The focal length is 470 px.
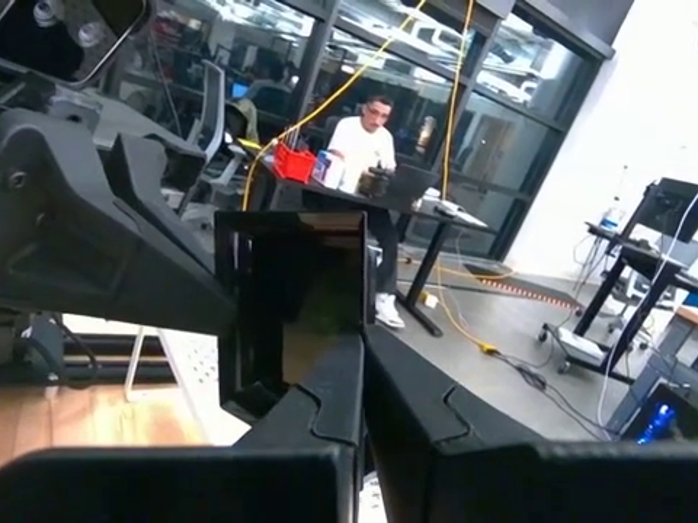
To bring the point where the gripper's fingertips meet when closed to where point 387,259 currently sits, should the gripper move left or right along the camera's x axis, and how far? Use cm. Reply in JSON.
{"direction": "right", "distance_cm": 24.3}

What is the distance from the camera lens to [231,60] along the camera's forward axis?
3361 mm

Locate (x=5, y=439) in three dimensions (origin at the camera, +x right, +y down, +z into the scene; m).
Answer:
(-0.318, 0.165, 0.414)

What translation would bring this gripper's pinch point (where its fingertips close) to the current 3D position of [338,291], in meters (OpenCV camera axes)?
(-0.007, -0.010, 0.018)

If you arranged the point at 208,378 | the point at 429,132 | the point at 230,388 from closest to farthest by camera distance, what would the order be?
the point at 230,388
the point at 208,378
the point at 429,132

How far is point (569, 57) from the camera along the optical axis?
15.397 feet

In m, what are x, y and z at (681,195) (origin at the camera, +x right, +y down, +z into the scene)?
(2.026, -0.404, 2.979)

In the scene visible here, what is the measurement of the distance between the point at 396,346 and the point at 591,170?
5.516 meters

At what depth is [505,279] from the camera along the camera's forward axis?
4.954m

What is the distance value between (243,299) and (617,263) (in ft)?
12.816

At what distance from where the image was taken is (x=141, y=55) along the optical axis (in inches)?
122.37

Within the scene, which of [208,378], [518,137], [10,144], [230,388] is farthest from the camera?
[518,137]

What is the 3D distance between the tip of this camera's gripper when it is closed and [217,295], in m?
0.053

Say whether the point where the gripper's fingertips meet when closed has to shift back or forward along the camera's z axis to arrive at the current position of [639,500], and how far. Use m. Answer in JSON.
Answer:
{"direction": "back", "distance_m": 0.072}

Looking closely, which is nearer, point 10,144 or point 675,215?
point 10,144

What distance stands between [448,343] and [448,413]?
3.144 metres

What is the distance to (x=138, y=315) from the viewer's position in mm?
139

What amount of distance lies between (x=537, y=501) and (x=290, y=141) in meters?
2.471

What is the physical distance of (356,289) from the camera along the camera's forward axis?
0.122m

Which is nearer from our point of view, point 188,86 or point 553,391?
point 553,391

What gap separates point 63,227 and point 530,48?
199.90 inches

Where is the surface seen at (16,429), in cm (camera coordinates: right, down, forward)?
(-31.7, 16.0, 42.8)

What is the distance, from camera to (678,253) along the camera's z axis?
302.6 centimetres

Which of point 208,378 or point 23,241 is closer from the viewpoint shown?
point 23,241

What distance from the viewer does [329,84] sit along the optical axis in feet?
12.124

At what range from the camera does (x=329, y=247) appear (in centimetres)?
12.5

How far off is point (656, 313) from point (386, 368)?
3.710 meters
